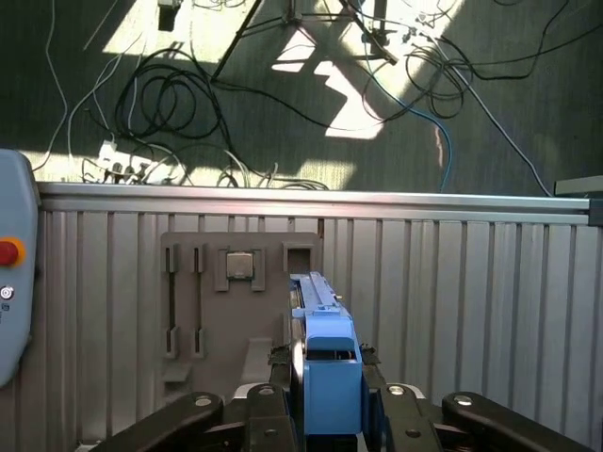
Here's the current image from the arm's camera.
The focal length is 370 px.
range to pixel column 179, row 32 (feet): 4
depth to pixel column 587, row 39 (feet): 4
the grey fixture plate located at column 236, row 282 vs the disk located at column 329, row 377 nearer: disk
